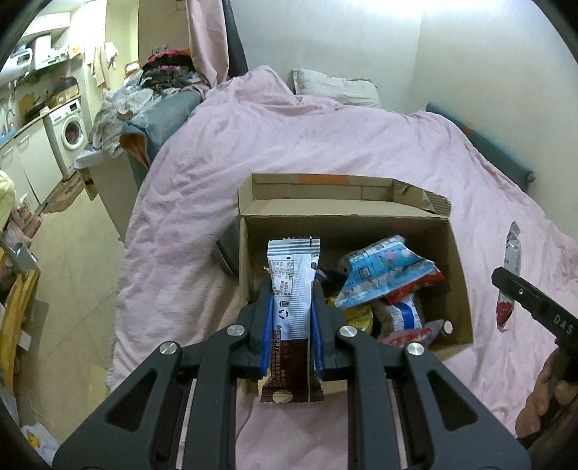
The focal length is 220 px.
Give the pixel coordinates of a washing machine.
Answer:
(70, 130)

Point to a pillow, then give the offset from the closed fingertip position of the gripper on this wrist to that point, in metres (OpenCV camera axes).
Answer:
[336,86], offset (0.310, -1.019, 1.128)

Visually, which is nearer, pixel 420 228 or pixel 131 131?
pixel 420 228

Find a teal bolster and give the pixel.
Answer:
(496, 148)

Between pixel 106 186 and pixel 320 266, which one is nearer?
pixel 320 266

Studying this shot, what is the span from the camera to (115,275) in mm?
820

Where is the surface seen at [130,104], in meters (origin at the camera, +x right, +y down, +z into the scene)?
(-0.535, -0.429, 0.510)

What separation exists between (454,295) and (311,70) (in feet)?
5.221

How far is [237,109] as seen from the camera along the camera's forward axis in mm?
693

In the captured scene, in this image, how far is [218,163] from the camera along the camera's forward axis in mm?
484

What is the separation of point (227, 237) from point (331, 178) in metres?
0.216

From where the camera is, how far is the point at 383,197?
42.2cm

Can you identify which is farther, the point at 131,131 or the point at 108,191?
the point at 108,191

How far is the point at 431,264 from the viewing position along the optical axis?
211 millimetres

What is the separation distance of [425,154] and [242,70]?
97.2 centimetres

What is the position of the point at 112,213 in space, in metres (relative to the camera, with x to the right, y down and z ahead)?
(-0.743, -0.080, 0.713)

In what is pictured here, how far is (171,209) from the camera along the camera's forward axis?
1.251ft

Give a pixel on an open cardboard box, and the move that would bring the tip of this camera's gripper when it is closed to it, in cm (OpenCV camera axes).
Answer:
(453, 253), offset (22.4, -0.6, 11.4)

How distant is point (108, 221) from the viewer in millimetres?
1054

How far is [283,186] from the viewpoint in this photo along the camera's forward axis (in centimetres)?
40.2

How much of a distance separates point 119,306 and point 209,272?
16.8 cm
